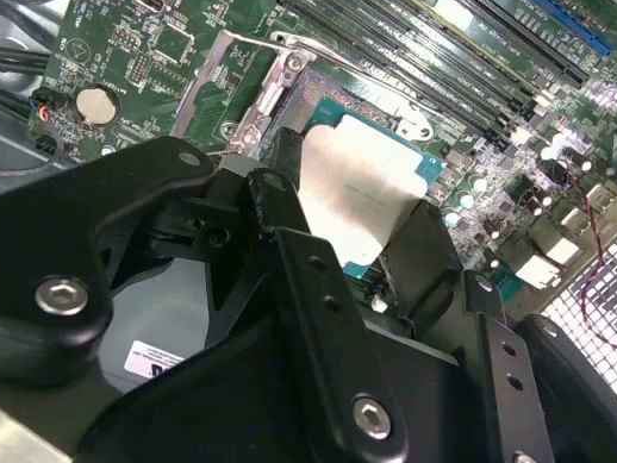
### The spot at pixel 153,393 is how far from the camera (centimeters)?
Somewhere near 6.1 centimeters.

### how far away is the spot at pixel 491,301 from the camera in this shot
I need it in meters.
About 0.113 meters from the camera.

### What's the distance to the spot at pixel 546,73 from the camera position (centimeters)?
Somewhere near 24.6 centimeters.

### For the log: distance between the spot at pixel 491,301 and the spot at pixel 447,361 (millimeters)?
Around 27 millimeters, point to point.

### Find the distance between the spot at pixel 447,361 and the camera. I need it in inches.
It's 3.7 inches away.

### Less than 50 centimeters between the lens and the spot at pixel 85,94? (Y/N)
Y

